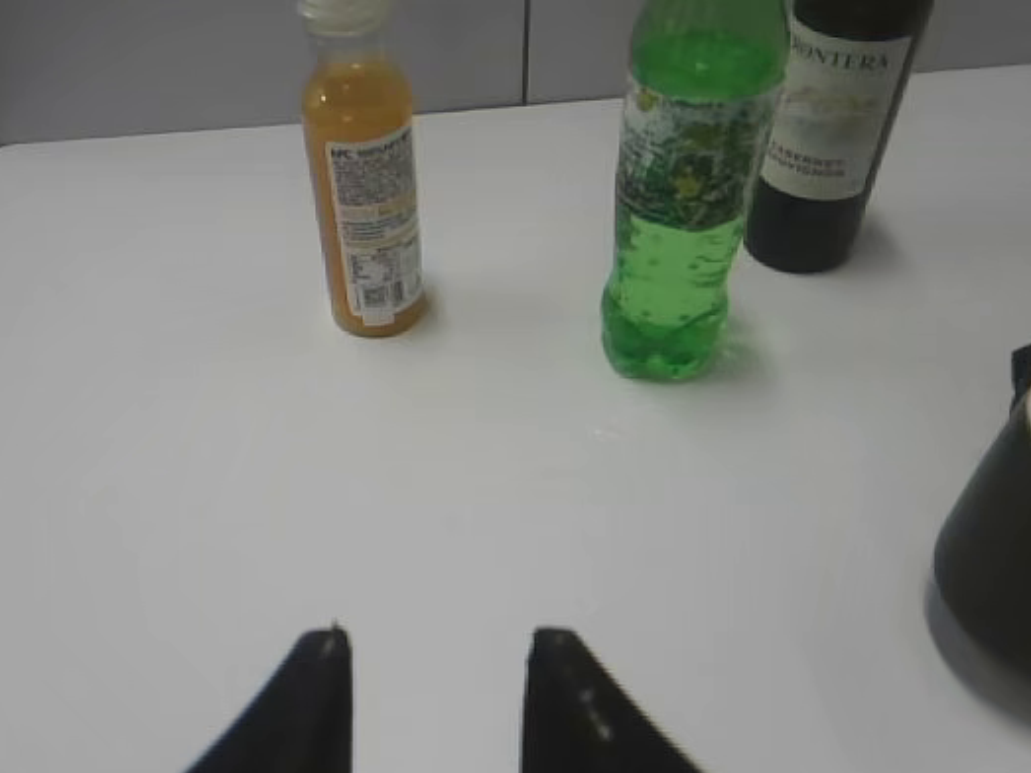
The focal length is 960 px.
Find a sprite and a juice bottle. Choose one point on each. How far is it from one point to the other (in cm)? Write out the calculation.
Sprite: pixel (683, 198), depth ~ 40.9 cm
Juice bottle: pixel (367, 178), depth ~ 44.6 cm
Offset in the image plane ~ 13.6 cm
Depth offset = 44.6 - 40.9 = 3.7 cm
Straight-line distance = sqrt(offset in the image plane**2 + depth offset**2) = sqrt(13.6**2 + 3.7**2) = 14.1 cm
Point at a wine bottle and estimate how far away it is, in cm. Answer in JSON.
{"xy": [836, 129], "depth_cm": 48.1}
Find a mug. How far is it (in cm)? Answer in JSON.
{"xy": [994, 562], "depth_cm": 33.1}
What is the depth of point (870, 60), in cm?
45.3
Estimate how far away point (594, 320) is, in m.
0.532
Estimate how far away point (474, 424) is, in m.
0.480
